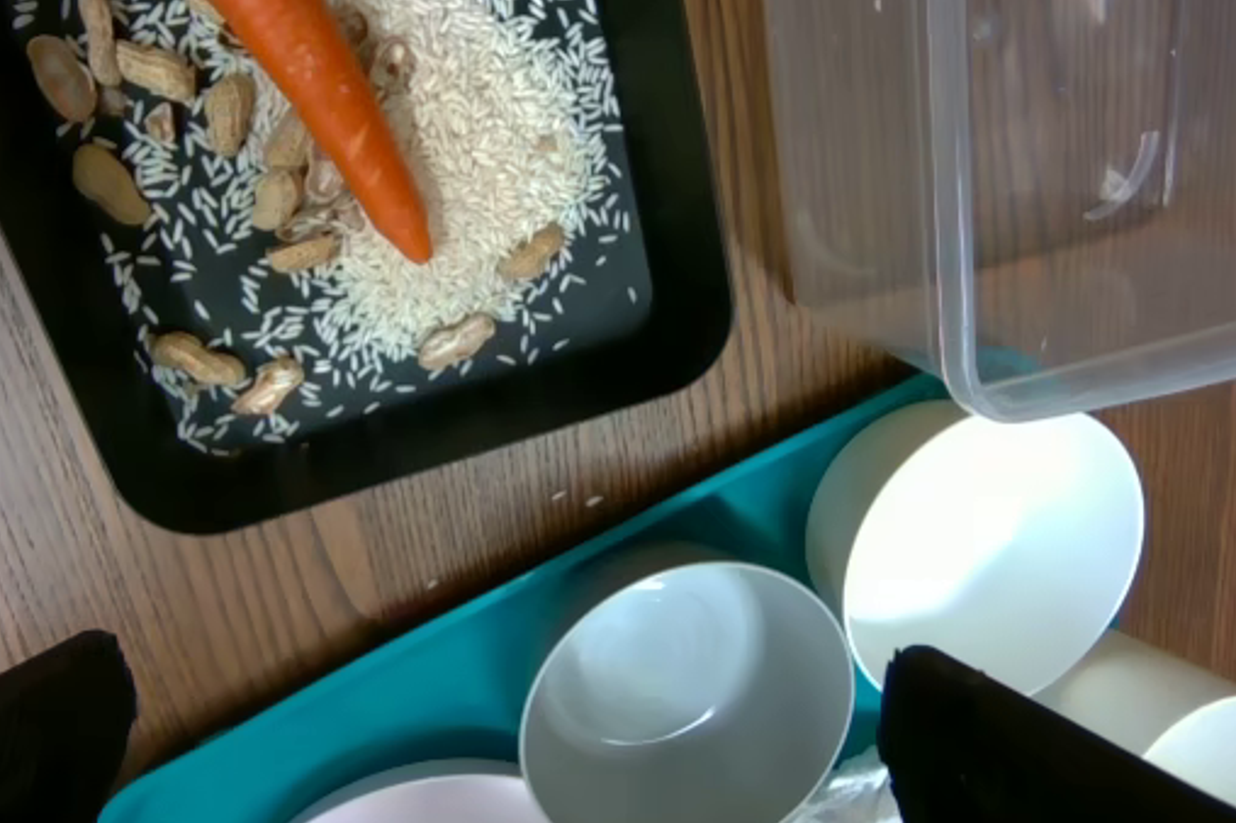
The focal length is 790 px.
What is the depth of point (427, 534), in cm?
28.4
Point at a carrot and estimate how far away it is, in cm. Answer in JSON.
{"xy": [307, 40], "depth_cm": 20.3}
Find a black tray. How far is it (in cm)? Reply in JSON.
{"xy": [190, 490], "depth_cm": 24.3}
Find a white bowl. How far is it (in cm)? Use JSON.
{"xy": [687, 714], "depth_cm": 31.9}
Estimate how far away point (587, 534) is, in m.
0.296
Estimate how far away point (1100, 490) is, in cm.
28.3
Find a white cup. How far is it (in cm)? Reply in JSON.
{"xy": [974, 541], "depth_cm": 32.1}
